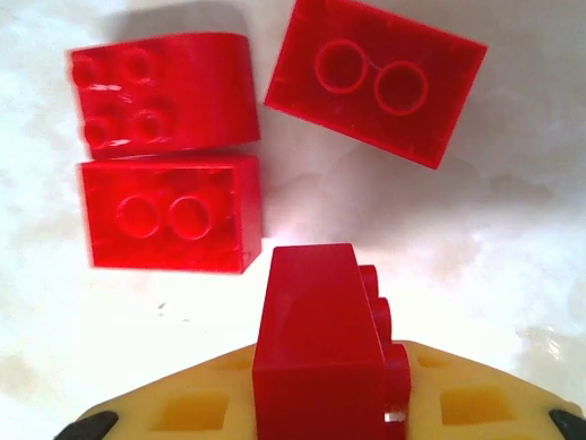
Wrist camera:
width of the red lego near (365,72) ... 3.1 cm
the red lego near (365,72) overall length ... 4.7 cm
